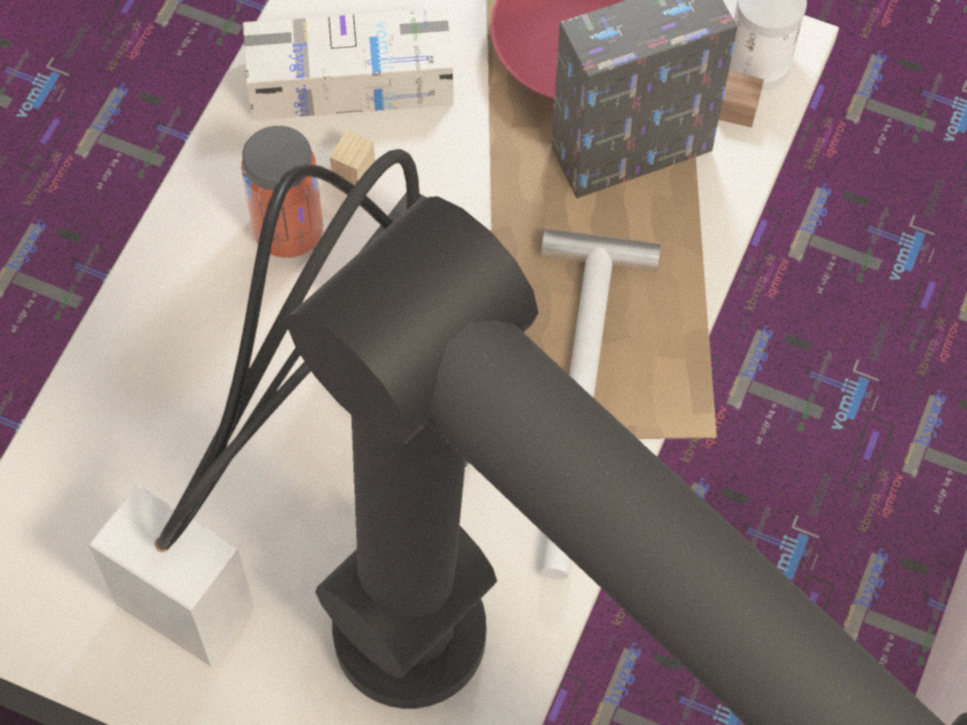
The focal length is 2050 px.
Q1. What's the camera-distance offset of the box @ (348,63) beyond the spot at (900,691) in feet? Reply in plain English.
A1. Around 2.7 feet, I think.

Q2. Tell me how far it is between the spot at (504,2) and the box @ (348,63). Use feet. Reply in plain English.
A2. Looks like 0.6 feet.

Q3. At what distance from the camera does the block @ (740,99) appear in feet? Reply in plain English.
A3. Somewhere near 6.5 feet.

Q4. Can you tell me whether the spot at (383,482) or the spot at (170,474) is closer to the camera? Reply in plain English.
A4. I'd say the spot at (383,482).

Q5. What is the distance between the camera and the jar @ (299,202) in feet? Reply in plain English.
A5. Roughly 6.1 feet from the viewpoint.

